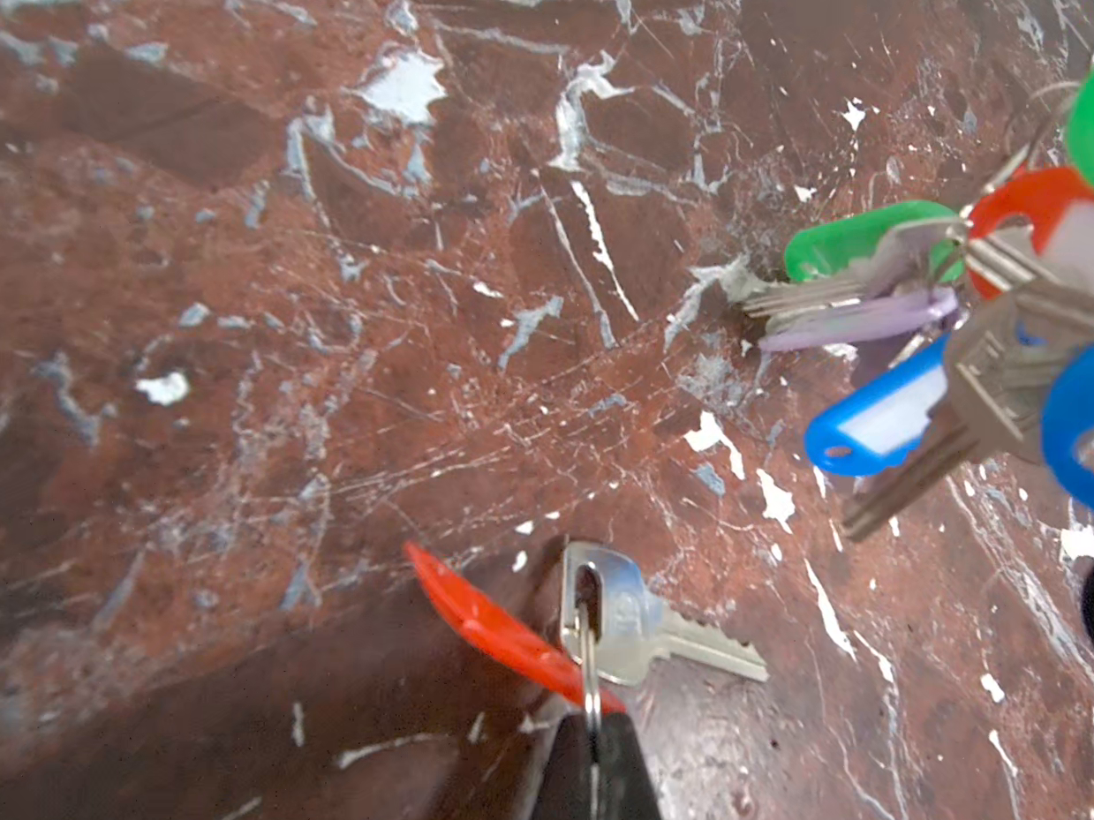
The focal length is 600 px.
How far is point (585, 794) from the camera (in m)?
0.075
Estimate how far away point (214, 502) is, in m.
0.095
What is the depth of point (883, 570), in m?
0.156
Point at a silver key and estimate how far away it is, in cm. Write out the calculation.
Location: (642, 629)
Opposite edges: (616, 681), (671, 606)
Apparent size = √((671 − 616)² + (681 − 606)²) = 93 px
Real size ≈ 1.8 cm
Distance = focal length × real size ÷ apparent size = 600 × 1.8 ÷ 93 = 11.6 cm
